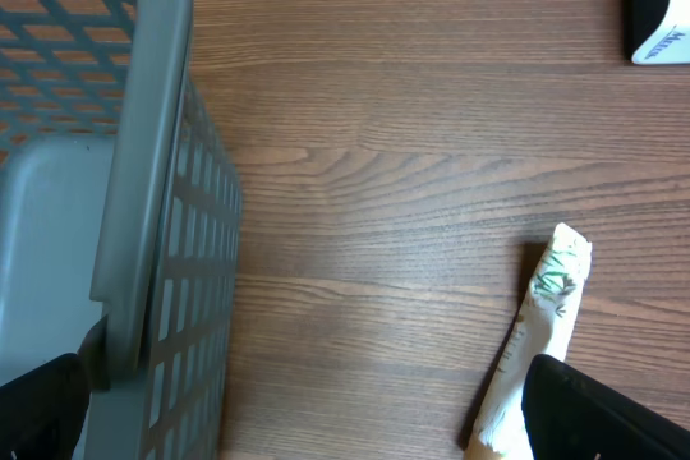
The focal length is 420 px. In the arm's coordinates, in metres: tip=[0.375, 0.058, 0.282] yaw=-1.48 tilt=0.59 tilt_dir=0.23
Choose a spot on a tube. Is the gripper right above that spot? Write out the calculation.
Tube: at (547, 313)
Where the gripper would land: (326, 307)
Error right in the picture ≈ 0.175 m
Error up in the picture ≈ -0.001 m
Picture right, in the arm's axes = (cos(yaw), sin(yaw)) = (cos(-1.48), sin(-1.48)) = (0.091, -0.996)
Picture up, in the arm's axes = (-sin(yaw), cos(yaw)) = (0.996, 0.091)
Move = error right × picture right + error up × picture up = 0.175 × (0.091, -0.996) + (-0.001) × (0.996, 0.091) = (0.015, -0.174) m
New position = tip + move = (0.375, 0.058) + (0.015, -0.174) = (0.390, -0.116) m
Length of the move = √(0.015² + (-0.174)²) = 0.175 m
Lined up (within 0.02 m)? 0.175 ≥ 0.02, so no
